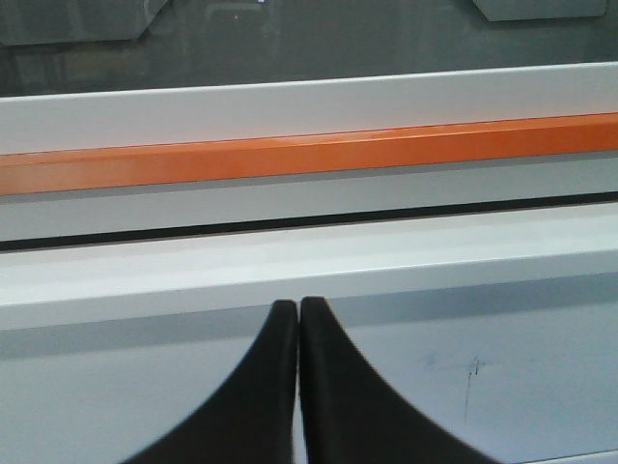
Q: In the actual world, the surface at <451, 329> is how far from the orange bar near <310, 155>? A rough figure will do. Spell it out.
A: sixteen centimetres
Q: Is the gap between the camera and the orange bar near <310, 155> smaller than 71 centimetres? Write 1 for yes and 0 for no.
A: 1
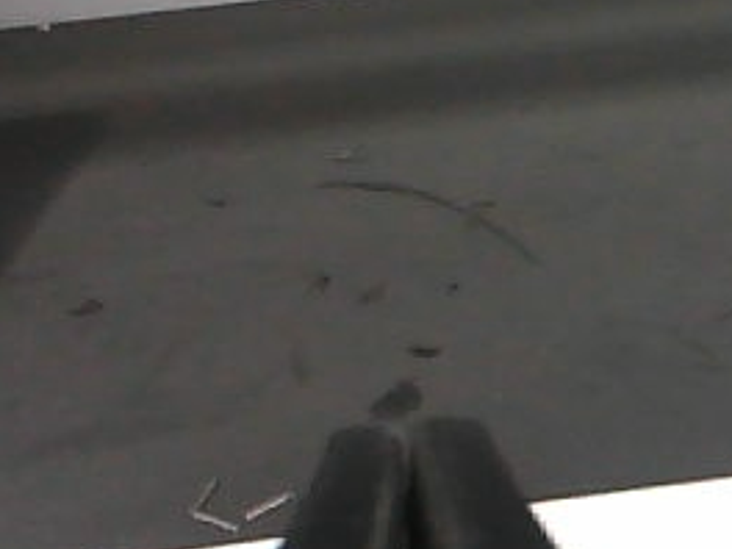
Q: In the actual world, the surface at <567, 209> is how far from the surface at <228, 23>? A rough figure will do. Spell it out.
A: forty-five centimetres
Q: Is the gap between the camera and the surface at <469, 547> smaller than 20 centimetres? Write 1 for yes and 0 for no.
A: 1
